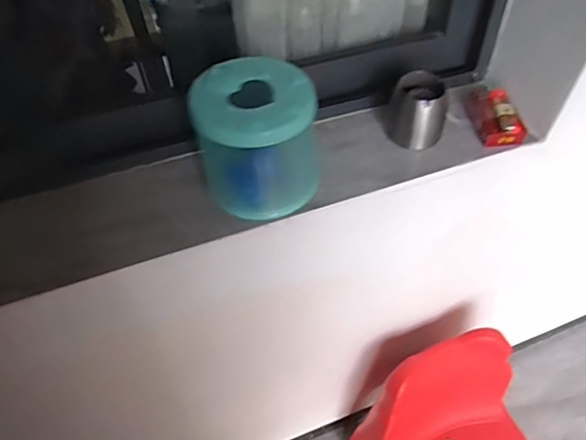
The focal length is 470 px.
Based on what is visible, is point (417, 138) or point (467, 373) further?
point (467, 373)

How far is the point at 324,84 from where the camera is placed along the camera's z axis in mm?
664

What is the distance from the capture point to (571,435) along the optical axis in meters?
1.24

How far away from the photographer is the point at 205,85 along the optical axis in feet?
1.69

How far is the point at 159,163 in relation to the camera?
623 millimetres

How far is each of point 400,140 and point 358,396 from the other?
755mm

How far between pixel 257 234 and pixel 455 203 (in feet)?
1.35

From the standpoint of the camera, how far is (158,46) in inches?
51.80

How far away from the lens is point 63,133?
2.007ft

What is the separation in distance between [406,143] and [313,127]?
130 millimetres

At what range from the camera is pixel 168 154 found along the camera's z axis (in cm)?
63.0

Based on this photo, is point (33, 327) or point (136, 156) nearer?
point (33, 327)

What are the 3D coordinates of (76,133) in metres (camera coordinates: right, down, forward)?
(-0.265, -0.105, 0.616)

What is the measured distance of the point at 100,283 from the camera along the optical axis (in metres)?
0.54

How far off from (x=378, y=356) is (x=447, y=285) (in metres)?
0.24

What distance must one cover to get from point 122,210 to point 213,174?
0.371 ft

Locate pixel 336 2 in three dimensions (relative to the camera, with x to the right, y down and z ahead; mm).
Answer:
(61, -291, 655)

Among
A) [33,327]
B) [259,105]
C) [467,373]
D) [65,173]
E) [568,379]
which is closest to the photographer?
[259,105]

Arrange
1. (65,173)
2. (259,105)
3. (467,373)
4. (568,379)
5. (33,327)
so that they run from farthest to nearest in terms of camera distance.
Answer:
(568,379), (467,373), (65,173), (33,327), (259,105)

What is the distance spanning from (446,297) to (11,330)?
2.475ft

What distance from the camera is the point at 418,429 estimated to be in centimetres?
96.1

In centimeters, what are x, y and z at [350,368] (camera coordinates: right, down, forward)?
(12.4, 31.8, 99.1)

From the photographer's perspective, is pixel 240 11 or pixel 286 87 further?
pixel 240 11
